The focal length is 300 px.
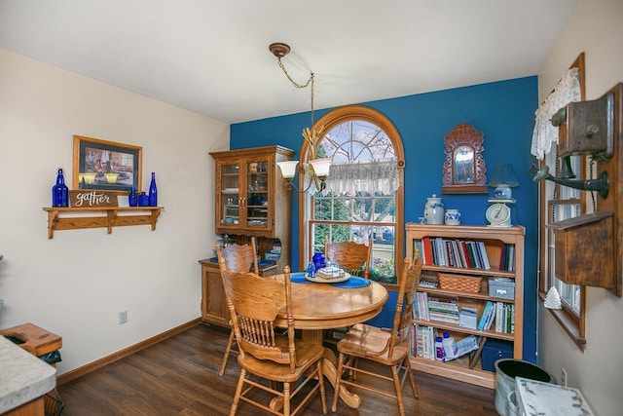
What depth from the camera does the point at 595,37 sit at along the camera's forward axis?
1.54 meters

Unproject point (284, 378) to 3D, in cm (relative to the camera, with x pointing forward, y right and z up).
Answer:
(175, -15, -98)

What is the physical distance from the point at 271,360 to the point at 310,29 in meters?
2.14

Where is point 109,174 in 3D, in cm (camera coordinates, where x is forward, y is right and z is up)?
(289, -193, 32)

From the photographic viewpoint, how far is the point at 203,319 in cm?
376

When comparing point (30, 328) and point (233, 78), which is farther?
point (233, 78)

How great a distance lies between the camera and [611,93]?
3.90ft

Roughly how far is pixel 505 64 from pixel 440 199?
3.95ft

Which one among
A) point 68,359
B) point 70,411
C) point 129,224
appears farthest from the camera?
point 129,224

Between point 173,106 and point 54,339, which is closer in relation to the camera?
point 54,339

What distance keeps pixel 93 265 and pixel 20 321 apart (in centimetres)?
62

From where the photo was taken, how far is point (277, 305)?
1.71m

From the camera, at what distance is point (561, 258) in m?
1.30

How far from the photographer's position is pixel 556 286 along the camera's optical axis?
2264mm

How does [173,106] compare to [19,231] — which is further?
[173,106]

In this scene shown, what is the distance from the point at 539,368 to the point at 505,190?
4.44ft

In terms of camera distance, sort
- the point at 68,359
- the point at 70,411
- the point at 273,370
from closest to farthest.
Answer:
the point at 273,370 → the point at 70,411 → the point at 68,359

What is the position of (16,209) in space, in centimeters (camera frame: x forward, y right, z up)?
(231, -225, -1)

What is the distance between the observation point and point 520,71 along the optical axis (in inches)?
101

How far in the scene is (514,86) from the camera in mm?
2715

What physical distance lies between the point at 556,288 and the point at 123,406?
331 cm

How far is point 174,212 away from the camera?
3537 millimetres

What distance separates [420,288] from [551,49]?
2.09 metres
